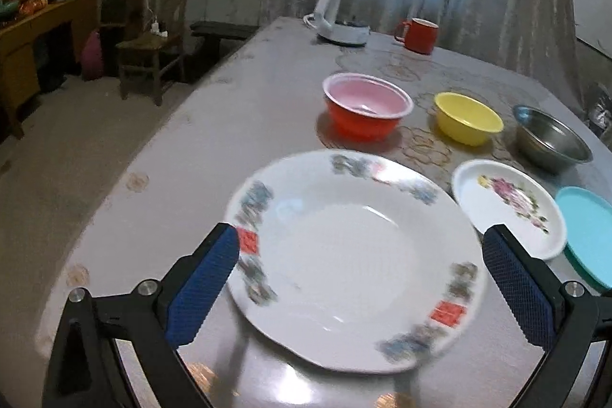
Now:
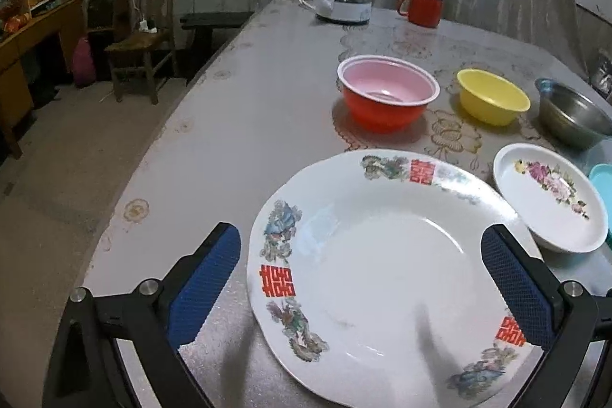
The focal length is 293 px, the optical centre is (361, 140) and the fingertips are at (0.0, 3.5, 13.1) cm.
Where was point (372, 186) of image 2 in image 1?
[338, 180]
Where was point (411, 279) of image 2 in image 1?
[361, 259]
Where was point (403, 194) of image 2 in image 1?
[364, 189]
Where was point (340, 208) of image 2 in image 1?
[308, 193]
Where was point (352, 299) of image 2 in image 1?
[307, 269]
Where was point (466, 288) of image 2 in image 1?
[411, 273]
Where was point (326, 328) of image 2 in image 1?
[279, 285]
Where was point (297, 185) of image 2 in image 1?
[273, 170]
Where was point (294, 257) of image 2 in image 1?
[263, 225]
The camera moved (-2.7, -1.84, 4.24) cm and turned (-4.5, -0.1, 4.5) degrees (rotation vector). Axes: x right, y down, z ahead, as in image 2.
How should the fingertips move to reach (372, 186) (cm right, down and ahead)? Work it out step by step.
Same point in image 1: (338, 180)
Lens distortion: small
Without the rotation = (338, 180) rotated by (4.5, 0.1, -4.5) degrees = (341, 158)
Disparity in x = 341 - 372 = -31 px
Pixels from centre = 341 - 361 = -20 px
Depth = (focal length × move right - pixels from centre × move ahead) / disparity = (293 × (-2.7) - (-20) × 4.24) / (-31) = (-791.1 - (-84.8)) / (-31) = -706.3 / (-31) = 22.8 cm
Right of the camera = (x - centre x) × depth / focal length = (372 - 361) × 22.8 / 293 = 0.9 cm
Down from the camera = (y - centre y) × depth / focal length = (186 - 140) × 22.8 / 293 = 3.6 cm
Offset = (right, down, depth) - fingertips = (0.9, 3.6, 22.8) - (0.0, 3.5, 13.1) = (0.9, 0.1, 9.7) cm
If I closed now, would that point be between the fingertips? no
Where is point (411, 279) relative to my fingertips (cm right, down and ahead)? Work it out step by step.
Same point in image 1: (361, 259)
Lens distortion: too large to triangulate
Depth by eye ≈ 18.6 cm
Right of the camera ≈ 3.4 cm
Down from the camera ≈ 9.7 cm
Offset = (right, down, depth) - fingertips = (3.4, 9.7, 18.6) - (0.0, 3.5, 13.1) = (3.4, 6.2, 5.5) cm
If I closed now, would that point be between the fingertips? no
